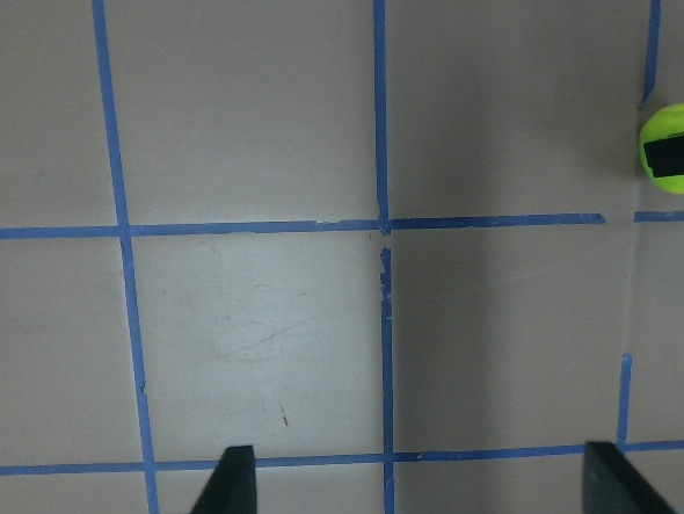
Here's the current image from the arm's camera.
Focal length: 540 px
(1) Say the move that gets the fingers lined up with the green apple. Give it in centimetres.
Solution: Right by 23.6 cm, then up by 14.3 cm.
